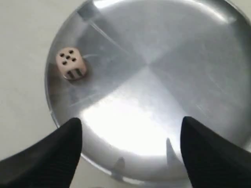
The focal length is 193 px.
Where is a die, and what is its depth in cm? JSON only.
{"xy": [71, 63], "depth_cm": 23.2}
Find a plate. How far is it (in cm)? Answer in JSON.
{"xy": [157, 59], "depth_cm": 24.7}
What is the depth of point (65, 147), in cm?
9.0
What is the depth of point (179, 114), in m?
0.215
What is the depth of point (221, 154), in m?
0.075
